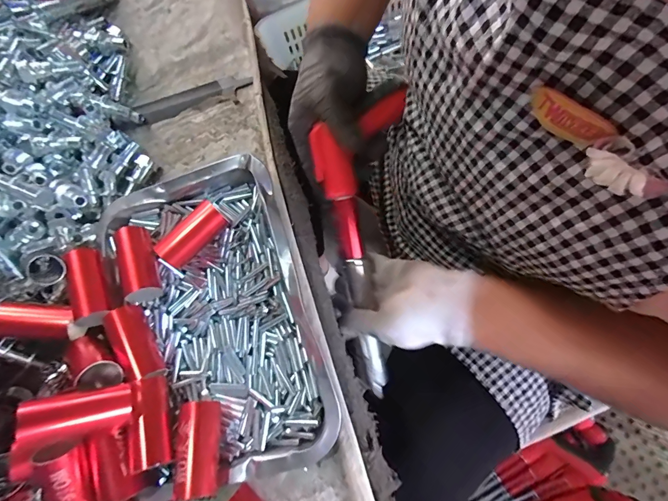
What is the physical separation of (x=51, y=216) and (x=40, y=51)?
18.0cm

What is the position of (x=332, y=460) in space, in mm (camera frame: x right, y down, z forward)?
(-1, 165, 279)

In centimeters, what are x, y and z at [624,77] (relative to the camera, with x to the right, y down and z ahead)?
(12.1, -7.2, 14.9)

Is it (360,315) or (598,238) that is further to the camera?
(360,315)

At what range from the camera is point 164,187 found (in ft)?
1.079

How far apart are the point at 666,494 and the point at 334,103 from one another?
3.341 feet

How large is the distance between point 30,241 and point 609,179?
0.431 metres

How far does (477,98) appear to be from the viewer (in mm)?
204

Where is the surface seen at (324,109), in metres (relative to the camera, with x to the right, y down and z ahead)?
(-0.008, -0.121, 0.304)

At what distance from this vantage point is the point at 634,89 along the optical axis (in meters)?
0.149

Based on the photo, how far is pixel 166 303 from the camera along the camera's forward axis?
320mm

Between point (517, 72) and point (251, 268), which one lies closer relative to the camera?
point (517, 72)

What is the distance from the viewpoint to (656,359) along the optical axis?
221 millimetres

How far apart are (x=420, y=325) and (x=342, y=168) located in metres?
0.157

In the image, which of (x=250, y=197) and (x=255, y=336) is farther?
(x=250, y=197)

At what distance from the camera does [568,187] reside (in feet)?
0.626

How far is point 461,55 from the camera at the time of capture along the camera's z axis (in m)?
0.192

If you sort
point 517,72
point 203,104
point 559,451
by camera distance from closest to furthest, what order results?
1. point 517,72
2. point 203,104
3. point 559,451

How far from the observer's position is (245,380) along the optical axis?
293 millimetres

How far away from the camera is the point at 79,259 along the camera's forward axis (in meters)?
0.299

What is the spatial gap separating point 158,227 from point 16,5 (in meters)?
0.322

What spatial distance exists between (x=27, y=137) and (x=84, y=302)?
0.593 ft

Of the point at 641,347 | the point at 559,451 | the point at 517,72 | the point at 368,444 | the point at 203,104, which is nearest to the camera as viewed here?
the point at 517,72
